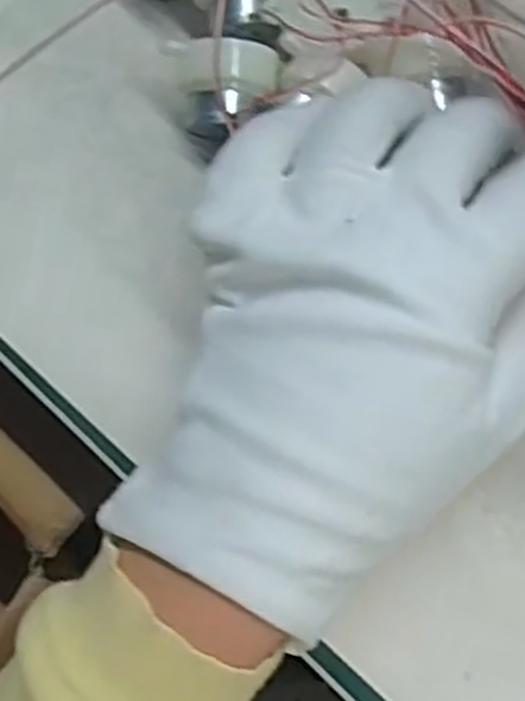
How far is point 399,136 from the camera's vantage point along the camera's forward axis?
0.241 metres

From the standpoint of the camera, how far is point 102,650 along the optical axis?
211mm

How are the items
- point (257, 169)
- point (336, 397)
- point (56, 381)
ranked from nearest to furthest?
point (336, 397) → point (257, 169) → point (56, 381)

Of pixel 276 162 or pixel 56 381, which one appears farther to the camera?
pixel 56 381

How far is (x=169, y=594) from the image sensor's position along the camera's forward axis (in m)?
0.208

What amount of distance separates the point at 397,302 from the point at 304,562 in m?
0.066

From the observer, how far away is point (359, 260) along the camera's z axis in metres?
0.215

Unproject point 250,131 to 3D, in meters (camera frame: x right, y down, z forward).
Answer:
(-0.004, -0.061, 0.244)

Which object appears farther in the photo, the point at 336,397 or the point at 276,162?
the point at 276,162

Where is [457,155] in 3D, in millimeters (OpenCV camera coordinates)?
(53, -53, 242)

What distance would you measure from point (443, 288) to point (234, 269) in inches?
2.06

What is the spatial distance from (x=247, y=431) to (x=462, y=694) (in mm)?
105

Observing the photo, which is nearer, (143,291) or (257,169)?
(257,169)

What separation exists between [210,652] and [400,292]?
0.318ft

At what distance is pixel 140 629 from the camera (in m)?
0.208

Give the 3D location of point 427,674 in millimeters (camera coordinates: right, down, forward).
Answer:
(47, 93, 253)

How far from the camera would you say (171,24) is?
0.311 m

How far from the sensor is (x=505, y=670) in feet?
0.833

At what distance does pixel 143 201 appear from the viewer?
295mm

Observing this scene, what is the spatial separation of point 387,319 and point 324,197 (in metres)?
0.040

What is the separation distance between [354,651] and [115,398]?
10.4 centimetres

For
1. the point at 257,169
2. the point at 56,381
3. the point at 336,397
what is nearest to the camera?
the point at 336,397

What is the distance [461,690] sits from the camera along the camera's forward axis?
252 mm
